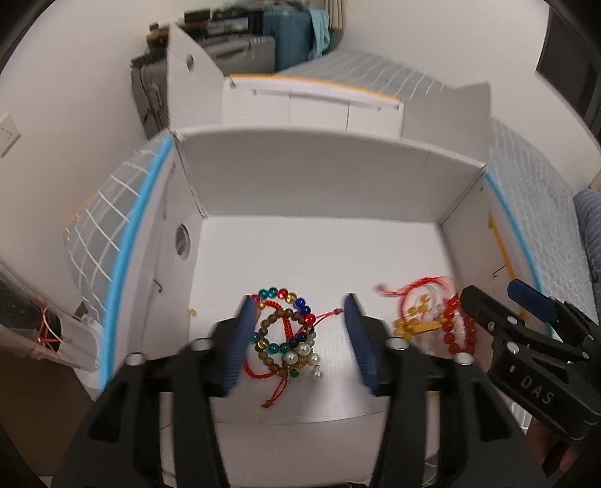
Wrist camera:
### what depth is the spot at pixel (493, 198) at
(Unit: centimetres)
19 centimetres.

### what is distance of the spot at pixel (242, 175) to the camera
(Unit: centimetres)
Approximately 21 centimetres.

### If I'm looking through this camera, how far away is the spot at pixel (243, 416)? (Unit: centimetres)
Its depth is about 16 centimetres.

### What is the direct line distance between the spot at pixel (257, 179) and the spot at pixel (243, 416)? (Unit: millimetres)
The distance is about 223 millimetres.

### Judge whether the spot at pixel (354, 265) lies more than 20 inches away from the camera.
No

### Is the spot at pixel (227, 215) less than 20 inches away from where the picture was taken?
Yes

